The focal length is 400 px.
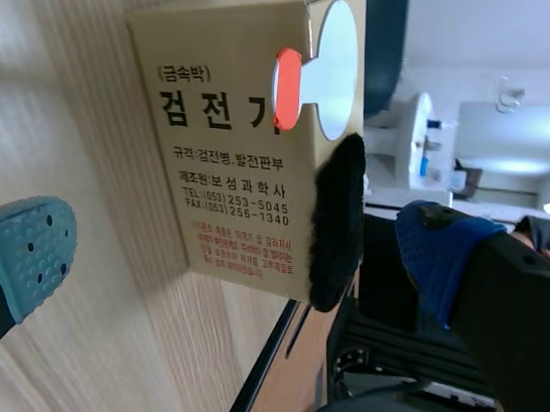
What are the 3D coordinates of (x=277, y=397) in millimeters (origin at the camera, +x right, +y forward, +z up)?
(3, 542, -264)

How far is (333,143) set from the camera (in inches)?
8.52

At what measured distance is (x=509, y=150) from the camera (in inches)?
103.49

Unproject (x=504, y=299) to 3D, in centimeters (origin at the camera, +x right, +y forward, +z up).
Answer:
(4.5, 7.7, -1.8)

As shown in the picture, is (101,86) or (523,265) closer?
(523,265)

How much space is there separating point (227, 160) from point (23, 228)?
0.462 feet

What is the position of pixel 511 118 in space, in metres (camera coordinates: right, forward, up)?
(1.466, 2.426, 0.544)

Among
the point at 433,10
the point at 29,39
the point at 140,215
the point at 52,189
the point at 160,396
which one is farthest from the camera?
the point at 433,10

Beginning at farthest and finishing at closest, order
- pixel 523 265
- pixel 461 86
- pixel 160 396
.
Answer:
pixel 461 86 → pixel 160 396 → pixel 523 265

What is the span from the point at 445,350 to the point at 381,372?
14.8 centimetres

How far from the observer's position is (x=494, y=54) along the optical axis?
2.235 m

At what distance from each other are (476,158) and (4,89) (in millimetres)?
3067

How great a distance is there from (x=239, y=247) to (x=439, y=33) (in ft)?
7.609

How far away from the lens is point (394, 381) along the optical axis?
84.8 centimetres

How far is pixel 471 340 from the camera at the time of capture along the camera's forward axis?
3.41 inches

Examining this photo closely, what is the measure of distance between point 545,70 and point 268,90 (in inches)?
106.98

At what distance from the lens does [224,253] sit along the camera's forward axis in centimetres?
26.3

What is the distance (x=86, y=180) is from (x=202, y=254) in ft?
0.317

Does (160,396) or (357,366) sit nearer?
(160,396)

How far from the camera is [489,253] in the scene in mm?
82

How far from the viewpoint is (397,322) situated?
0.863 metres

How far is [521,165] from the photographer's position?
106.75 inches

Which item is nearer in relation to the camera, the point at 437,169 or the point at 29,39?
the point at 29,39
